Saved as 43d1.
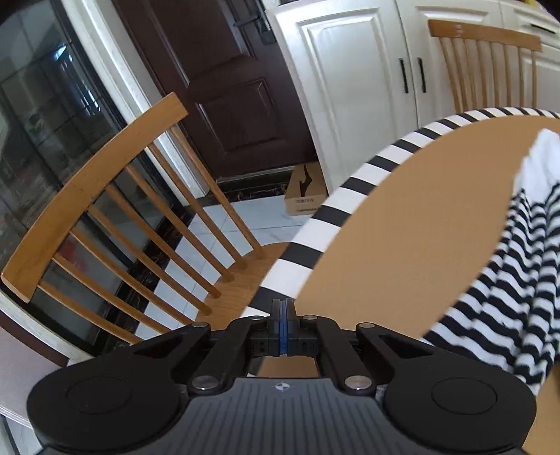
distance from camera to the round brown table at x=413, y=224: 20.4 cm
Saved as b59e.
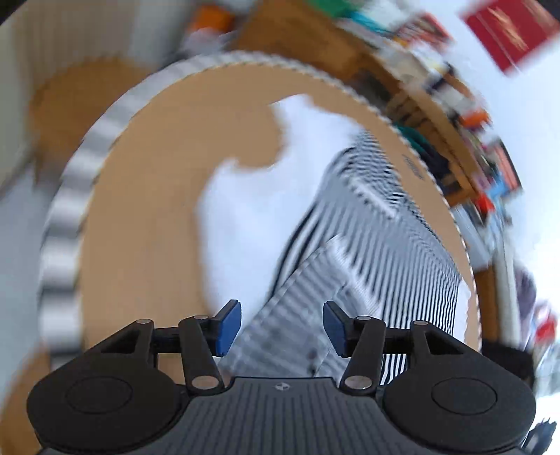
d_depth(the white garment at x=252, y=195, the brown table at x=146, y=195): 6.2 cm
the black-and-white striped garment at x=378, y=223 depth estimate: 39.1 cm
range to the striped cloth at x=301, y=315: 25.1 cm
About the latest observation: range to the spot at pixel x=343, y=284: 29.8 cm
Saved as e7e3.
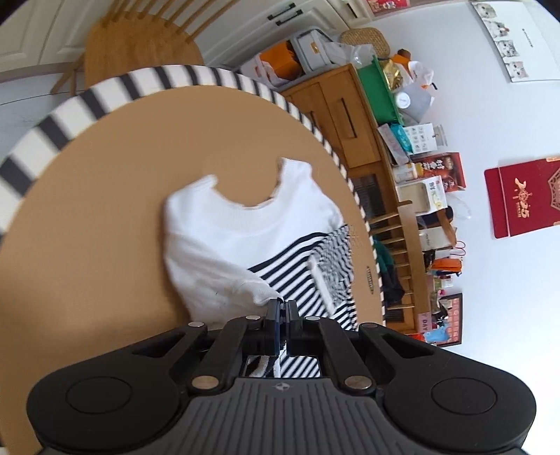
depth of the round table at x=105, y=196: 17.1 cm
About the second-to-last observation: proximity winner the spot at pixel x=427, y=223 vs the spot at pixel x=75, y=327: the spot at pixel x=75, y=327
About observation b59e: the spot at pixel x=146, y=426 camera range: 4.1 cm
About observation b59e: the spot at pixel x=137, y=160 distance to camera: 21.2 cm
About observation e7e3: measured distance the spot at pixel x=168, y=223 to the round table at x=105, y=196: 6.2 cm
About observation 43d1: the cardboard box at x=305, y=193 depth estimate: 141.1 cm
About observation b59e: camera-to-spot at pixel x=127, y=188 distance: 20.0 cm
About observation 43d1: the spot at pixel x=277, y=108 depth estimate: 143.7 cm
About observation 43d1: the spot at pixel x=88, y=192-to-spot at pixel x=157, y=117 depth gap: 8.0 cm
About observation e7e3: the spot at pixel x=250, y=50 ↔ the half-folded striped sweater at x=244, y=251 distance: 120.9 cm
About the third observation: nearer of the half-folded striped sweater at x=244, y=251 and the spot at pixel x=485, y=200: the half-folded striped sweater at x=244, y=251
